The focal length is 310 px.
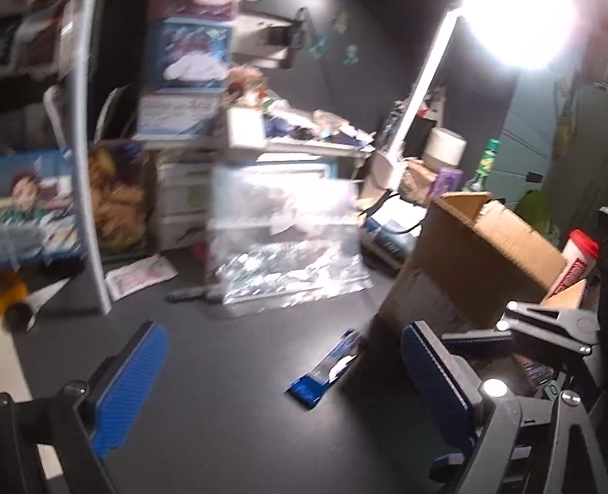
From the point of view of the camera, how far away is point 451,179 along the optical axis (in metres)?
0.640

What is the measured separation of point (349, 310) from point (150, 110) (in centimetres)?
34.5

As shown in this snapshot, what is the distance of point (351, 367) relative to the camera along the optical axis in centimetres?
32.0

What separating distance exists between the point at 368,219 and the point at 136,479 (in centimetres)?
44.8

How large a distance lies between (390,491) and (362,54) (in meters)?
0.706

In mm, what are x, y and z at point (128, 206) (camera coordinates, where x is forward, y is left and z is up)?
(326, 210, 48)

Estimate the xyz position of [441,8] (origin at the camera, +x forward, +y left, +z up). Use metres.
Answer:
(0.534, -0.353, 0.579)

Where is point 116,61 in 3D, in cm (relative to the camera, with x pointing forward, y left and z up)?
(32.6, 26.9, 27.0)

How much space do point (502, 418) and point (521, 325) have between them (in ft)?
0.434

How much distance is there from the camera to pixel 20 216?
0.653 ft

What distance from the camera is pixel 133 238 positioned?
354 millimetres

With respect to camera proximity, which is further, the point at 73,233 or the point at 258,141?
the point at 258,141

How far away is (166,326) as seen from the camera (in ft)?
0.979

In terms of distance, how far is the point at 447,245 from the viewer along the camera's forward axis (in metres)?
0.284

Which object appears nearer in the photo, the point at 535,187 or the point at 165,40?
the point at 165,40

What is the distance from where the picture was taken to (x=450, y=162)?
2.077ft

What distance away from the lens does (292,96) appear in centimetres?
53.4

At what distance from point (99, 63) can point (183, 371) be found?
427 millimetres

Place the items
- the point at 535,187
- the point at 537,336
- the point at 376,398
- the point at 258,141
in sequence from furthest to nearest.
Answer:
the point at 535,187
the point at 258,141
the point at 376,398
the point at 537,336

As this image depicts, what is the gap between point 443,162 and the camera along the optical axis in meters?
0.635

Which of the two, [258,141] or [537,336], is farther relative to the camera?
[258,141]

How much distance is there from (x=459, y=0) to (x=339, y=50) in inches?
10.28

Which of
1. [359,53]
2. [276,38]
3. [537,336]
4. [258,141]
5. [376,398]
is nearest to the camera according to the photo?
[537,336]
